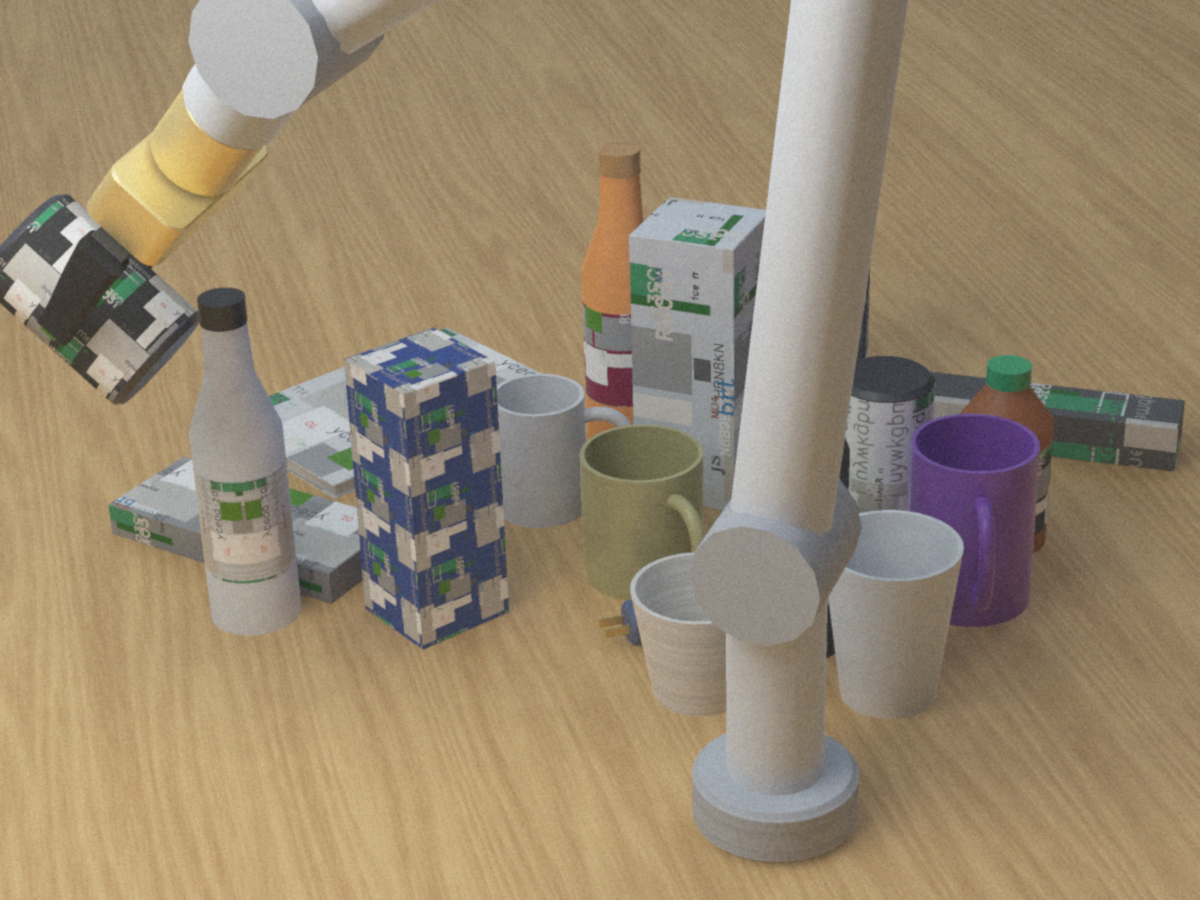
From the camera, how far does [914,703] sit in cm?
147.9

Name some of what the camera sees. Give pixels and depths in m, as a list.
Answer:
- box [428, 485]: 1.517 m

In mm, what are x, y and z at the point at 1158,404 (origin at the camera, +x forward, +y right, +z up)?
(1765, 409, 33)

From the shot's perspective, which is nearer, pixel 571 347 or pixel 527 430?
pixel 527 430

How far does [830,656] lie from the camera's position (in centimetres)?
154.5

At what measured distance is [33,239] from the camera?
1.376m

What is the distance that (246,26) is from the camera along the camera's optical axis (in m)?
1.201

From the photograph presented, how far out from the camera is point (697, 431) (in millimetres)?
1695

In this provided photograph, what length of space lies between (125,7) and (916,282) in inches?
46.14

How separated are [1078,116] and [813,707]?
121.3 centimetres

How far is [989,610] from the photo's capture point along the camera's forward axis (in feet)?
5.140

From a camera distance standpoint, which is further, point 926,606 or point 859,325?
point 926,606

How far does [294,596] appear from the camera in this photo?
1597 mm

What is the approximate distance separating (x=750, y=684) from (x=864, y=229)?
27.7 cm

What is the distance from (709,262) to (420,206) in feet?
2.171

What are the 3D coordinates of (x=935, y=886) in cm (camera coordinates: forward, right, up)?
(133.8, 18.6, -24.2)

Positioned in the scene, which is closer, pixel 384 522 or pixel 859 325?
pixel 859 325

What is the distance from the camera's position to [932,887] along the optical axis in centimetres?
133.7
